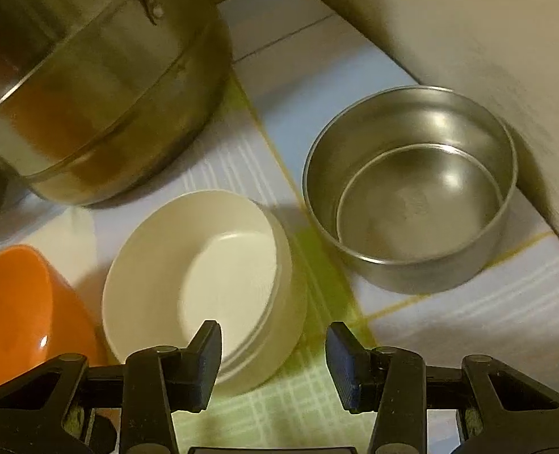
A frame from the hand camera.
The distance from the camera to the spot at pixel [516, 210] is 22.1 cm.
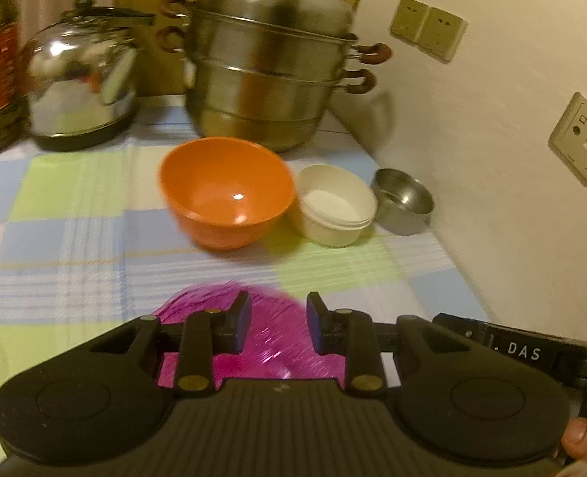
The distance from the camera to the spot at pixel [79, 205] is 31.9 cm.
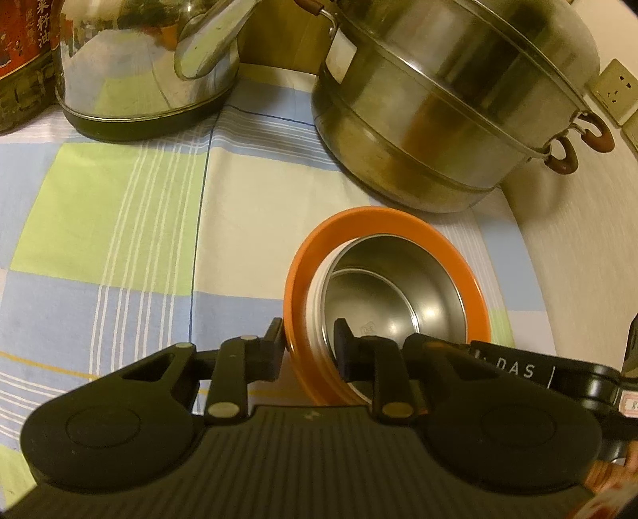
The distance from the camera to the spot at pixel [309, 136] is 33.2 cm.
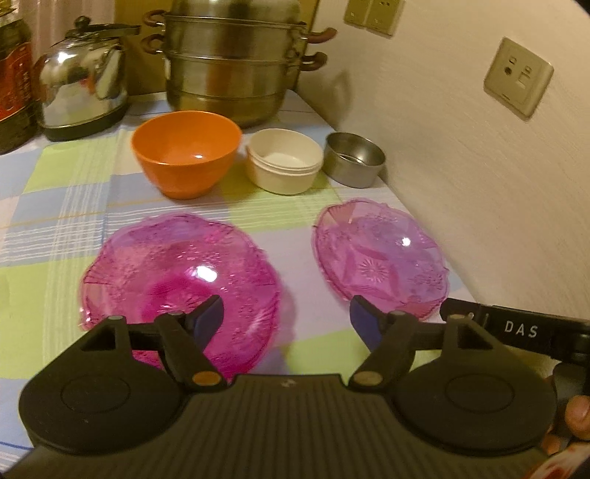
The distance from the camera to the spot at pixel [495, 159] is 29.3 cm.
